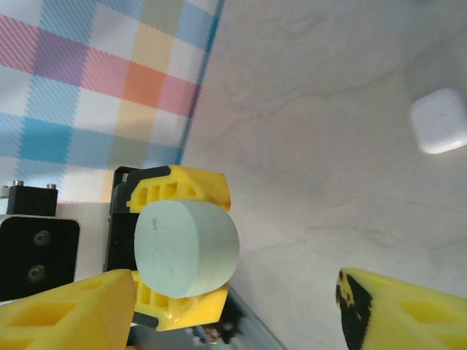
Query: Determine how far the end effector tips are from the white rounded-square plastic case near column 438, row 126.
Result: Roughly 27.4 cm.
